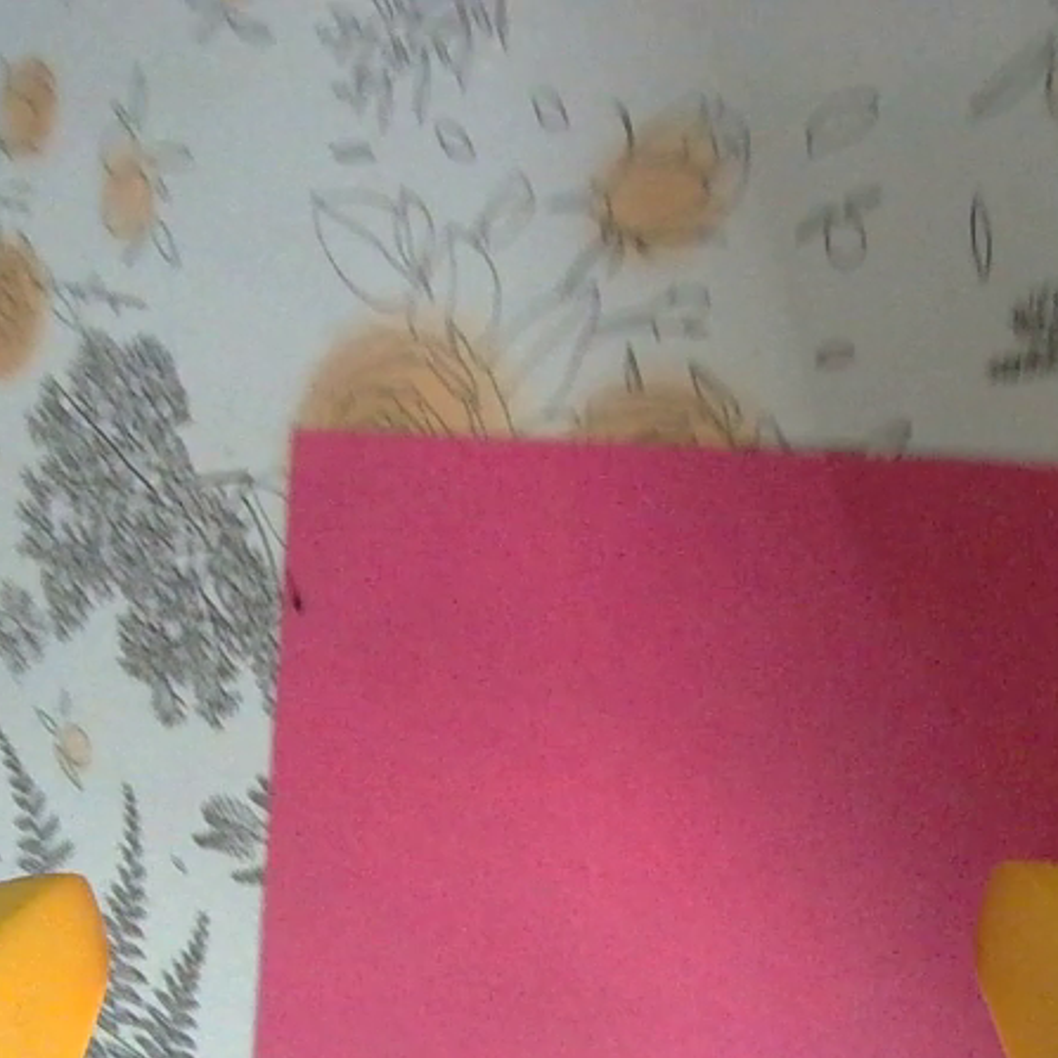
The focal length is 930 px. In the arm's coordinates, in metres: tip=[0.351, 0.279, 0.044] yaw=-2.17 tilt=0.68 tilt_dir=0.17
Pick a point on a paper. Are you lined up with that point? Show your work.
Paper: pixel (668, 753)
Going straight down, the gripper lands at: (656, 842)
Error right in the picture: about 0.002 m
Error up in the picture: about 0.011 m
Picture right, in the arm's axes = (cos(yaw), sin(yaw)) = (cos(-2.17), sin(-2.17)) = (-0.564, -0.826)
Picture up, in the arm's axes = (-sin(yaw), cos(yaw)) = (0.826, -0.564)
Move = error right * picture right + error up * picture up = 0.002 * (-0.564, -0.826) + 0.011 * (0.826, -0.564) = (0.008, -0.008) m
Target = tip + move = (0.351, 0.279) + (0.008, -0.008) = (0.359, 0.271) m
Length of the move = sqrt(0.008^2 + (-0.008)^2) = 0.011 m
Lined up (within 0.02 m)? 0.011 < 0.02, so yes
